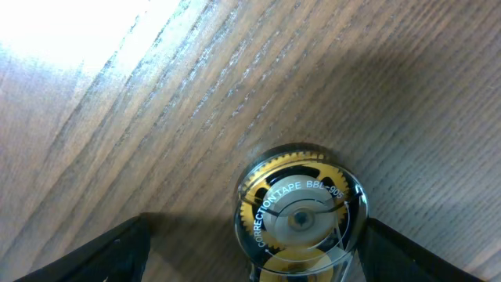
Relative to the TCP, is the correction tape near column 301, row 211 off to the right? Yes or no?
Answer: yes
